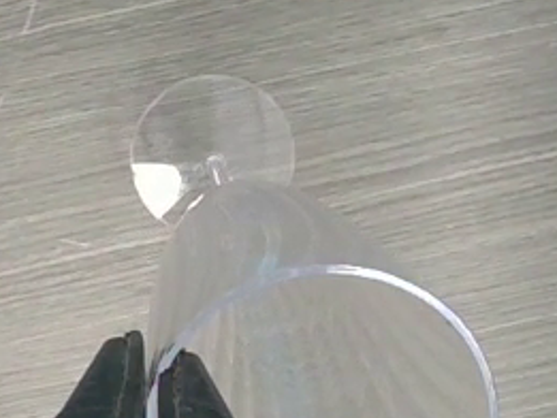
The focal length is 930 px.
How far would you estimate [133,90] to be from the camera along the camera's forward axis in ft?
1.180

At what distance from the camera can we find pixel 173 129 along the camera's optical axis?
0.365m

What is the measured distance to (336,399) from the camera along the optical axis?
16.8 cm

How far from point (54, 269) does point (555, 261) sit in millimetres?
207

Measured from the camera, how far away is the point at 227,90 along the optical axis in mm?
365

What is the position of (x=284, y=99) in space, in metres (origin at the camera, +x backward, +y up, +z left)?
(-0.369, 0.043, -0.001)

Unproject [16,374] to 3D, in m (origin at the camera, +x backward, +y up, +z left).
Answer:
(-0.374, -0.069, 0.110)

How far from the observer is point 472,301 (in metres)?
0.396

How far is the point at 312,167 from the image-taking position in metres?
0.376

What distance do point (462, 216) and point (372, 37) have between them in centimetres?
8.2

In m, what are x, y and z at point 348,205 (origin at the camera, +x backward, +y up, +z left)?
(-0.382, 0.001, -0.027)

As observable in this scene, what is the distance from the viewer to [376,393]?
16.7 cm

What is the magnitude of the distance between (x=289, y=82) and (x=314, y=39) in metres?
0.019

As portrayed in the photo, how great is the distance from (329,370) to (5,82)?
9.00 inches

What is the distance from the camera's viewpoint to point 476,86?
1.244 feet

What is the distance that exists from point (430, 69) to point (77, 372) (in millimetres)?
188

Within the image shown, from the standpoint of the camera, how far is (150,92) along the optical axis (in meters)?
0.361

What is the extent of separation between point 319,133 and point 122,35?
3.39 inches
